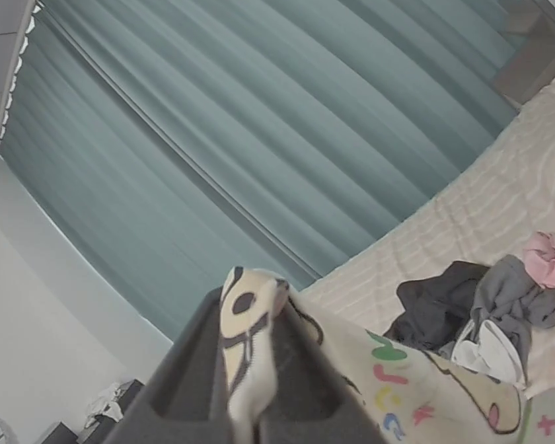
From the lens, point (119, 320) is about 2.81 meters away.
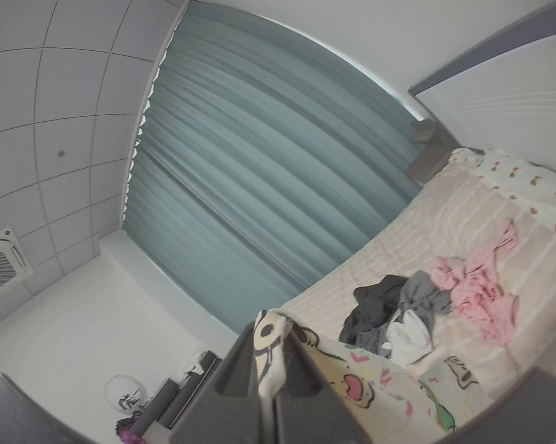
From the lens, point (84, 252) is about 2.09 meters away.
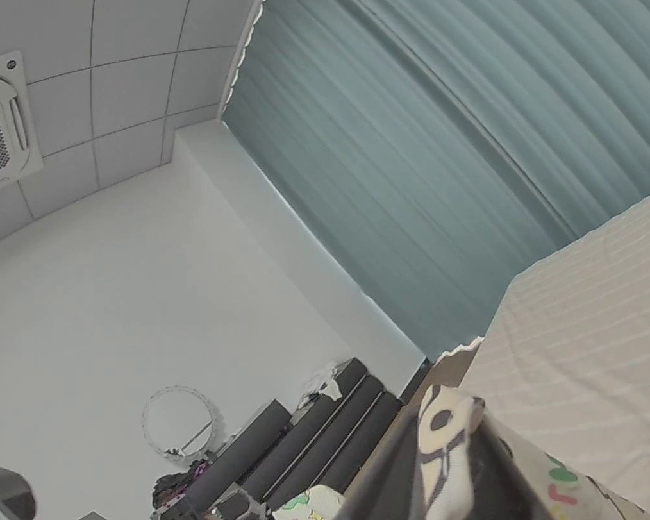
From the lens, point (386, 41) is about 1.61 meters away.
